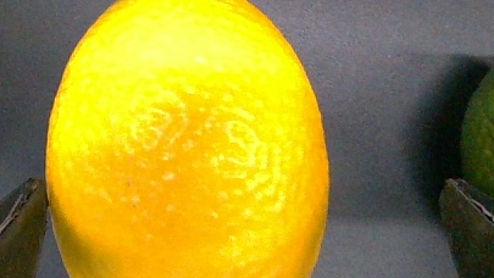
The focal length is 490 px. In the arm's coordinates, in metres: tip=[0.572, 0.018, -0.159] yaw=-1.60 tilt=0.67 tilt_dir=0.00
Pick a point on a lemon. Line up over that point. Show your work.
Lemon: at (188, 167)
Spot straight below the gripper: (238, 197)
Error right in the image ≈ -0.009 m
Error up in the image ≈ 0.007 m
Image right, in the arm's axes = (cos(yaw), sin(yaw)) = (cos(-1.60), sin(-1.60)) = (-0.029, -1.000)
Image up, in the arm's axes = (-sin(yaw), cos(yaw)) = (1.000, -0.029)
Move = error right × image right + error up × image up = -0.009 × (-0.029, -1.000) + 0.007 × (1.000, -0.029) = (0.007, 0.009) m
Target = tip + move = (0.572, 0.018) + (0.007, 0.009) = (0.579, 0.027) m
Distance to move = √(0.007² + 0.009²) = 0.011 m
Lined up to begin with (within 0.02 m)? 0.011 < 0.02, so yes
